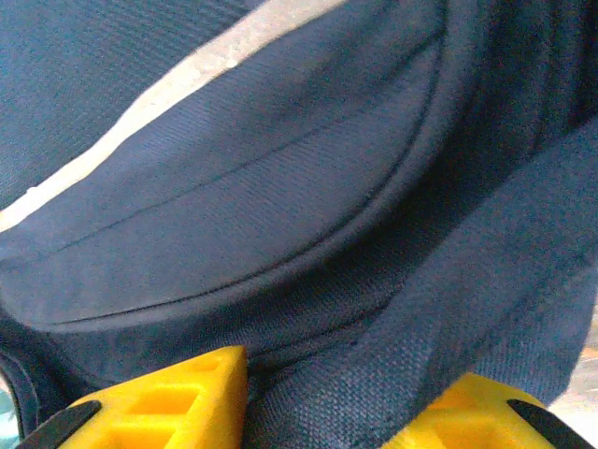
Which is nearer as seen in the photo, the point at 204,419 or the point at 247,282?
the point at 204,419

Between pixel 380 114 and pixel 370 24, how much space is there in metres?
0.02

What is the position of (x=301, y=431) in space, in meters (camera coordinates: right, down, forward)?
(0.000, 0.035, 0.061)

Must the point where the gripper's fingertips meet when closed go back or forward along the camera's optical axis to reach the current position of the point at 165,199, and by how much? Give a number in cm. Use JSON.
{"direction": "forward", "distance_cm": 2.7}

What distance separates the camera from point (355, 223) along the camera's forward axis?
0.323 feet

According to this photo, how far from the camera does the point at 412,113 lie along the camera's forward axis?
0.297ft

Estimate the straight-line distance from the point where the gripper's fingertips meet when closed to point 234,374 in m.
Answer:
0.02

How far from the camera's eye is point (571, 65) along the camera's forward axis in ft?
0.28

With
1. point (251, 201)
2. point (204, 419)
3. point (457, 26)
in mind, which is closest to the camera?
point (204, 419)

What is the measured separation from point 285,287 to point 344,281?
17mm

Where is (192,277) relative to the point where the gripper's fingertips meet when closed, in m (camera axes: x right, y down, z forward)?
(-0.036, -0.018, 0.025)

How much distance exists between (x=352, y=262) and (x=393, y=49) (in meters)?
0.06

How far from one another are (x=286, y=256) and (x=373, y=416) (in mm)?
53

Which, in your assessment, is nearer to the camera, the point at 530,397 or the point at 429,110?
the point at 530,397

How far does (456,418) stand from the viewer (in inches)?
2.31

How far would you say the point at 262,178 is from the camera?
106 millimetres

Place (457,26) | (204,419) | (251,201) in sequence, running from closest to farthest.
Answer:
(204,419)
(457,26)
(251,201)

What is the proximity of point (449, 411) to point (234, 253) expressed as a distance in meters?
0.07

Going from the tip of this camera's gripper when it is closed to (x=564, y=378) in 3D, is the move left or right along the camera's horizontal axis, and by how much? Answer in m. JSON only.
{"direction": "right", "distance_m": 0.067}

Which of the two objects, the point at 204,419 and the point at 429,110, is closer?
the point at 204,419

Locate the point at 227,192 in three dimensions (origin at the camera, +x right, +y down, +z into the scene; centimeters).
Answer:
(-2.2, -1.0, 11.1)

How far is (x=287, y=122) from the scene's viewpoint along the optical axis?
0.10 meters

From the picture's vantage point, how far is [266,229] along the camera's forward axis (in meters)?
0.11

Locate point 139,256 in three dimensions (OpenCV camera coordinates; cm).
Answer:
(-5.7, 1.2, 12.9)

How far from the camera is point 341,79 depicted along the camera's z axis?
0.307 feet

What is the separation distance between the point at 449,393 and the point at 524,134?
0.218 ft

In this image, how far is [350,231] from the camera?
99mm
